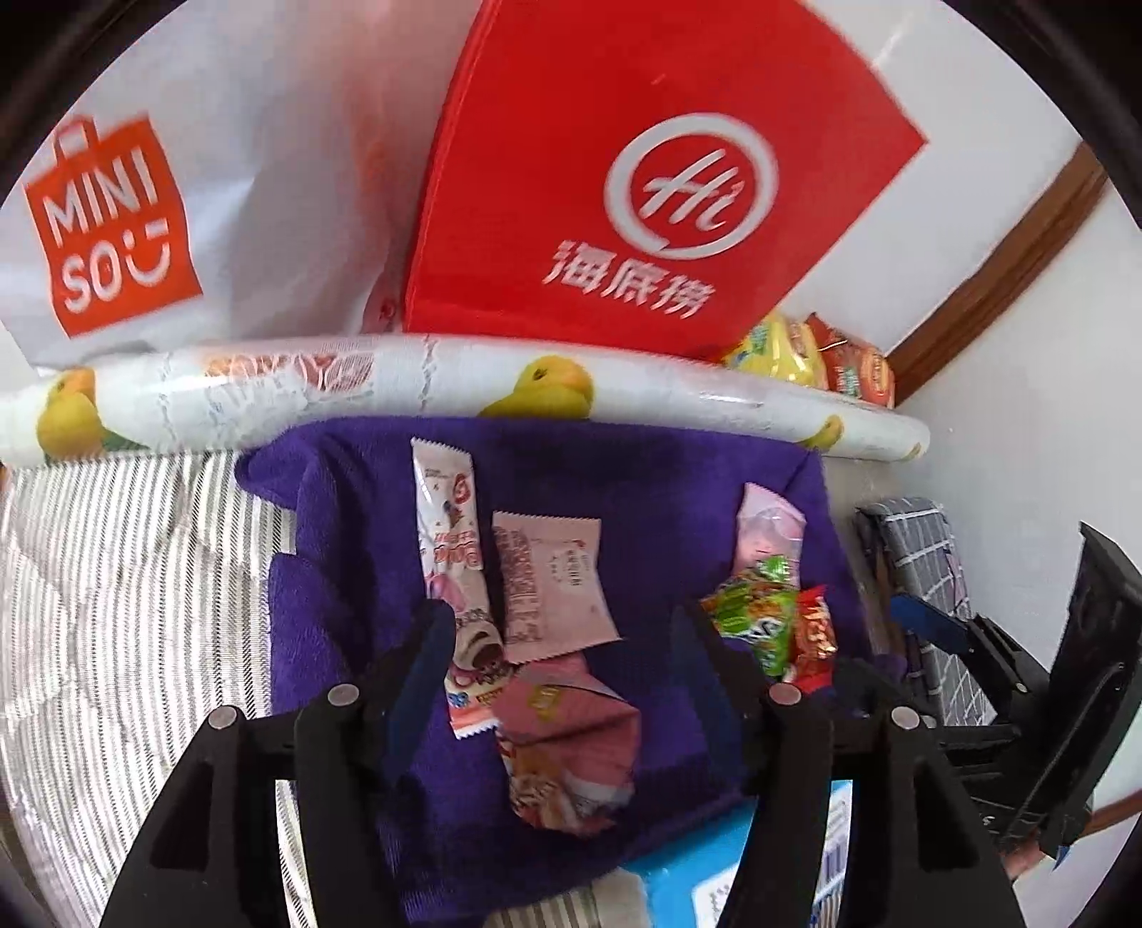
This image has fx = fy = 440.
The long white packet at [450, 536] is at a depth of 6.9 in.
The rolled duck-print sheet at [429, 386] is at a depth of 7.0 in.
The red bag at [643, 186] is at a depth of 6.3 in.
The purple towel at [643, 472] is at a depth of 10.2 in.
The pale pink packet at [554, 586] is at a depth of 7.6 in.
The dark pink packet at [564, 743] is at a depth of 5.1 in.
